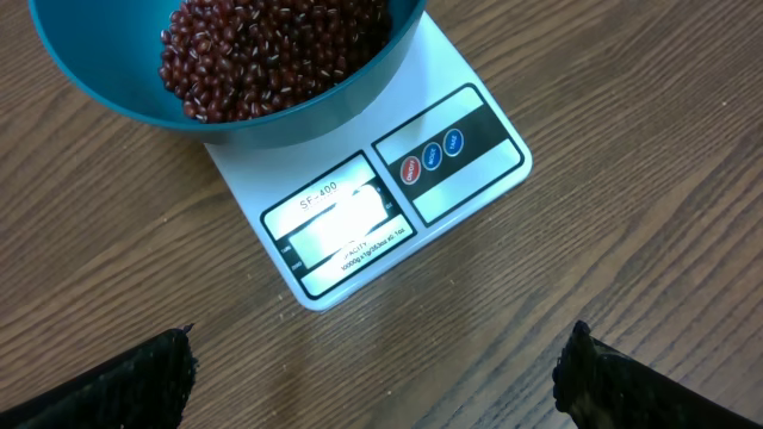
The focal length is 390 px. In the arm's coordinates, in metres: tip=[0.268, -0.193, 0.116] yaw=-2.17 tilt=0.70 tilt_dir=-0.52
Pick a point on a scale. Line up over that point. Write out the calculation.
Scale: pixel (351, 197)
Going straight down, the gripper lands at: (395, 328)
Error right in the image ≈ -0.024 m
Error up in the image ≈ 0.070 m
Image right, in the arm's axes = (cos(yaw), sin(yaw)) = (cos(-2.17), sin(-2.17)) = (-0.564, -0.826)
Image up, in the arm's axes = (-sin(yaw), cos(yaw)) = (0.826, -0.564)
Move = error right * image right + error up * image up = -0.024 * (-0.564, -0.826) + 0.070 * (0.826, -0.564) = (0.071, -0.020) m
Goal = tip + move = (0.268, -0.193) + (0.071, -0.020) = (0.339, -0.213) m
Length of the move = sqrt(0.071^2 + (-0.020)^2) = 0.074 m
Lined up already (within 0.02 m)? 0.074 >= 0.02, so no
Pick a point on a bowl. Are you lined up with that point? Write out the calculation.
Bowl: pixel (99, 35)
Going straight down, the gripper lands at: (395, 328)
Error right in the image ≈ -0.132 m
Error up in the image ≈ 0.130 m
Image right, in the arm's axes = (cos(yaw), sin(yaw)) = (cos(-2.17), sin(-2.17)) = (-0.564, -0.826)
Image up, in the arm's axes = (-sin(yaw), cos(yaw)) = (0.826, -0.564)
Move = error right * image right + error up * image up = -0.132 * (-0.564, -0.826) + 0.130 * (0.826, -0.564) = (0.182, 0.036) m
Goal = tip + move = (0.268, -0.193) + (0.182, 0.036) = (0.450, -0.157) m
Length of the move = sqrt(0.182^2 + 0.036^2) = 0.186 m
Lined up (within 0.02 m)? 0.186 >= 0.02, so no
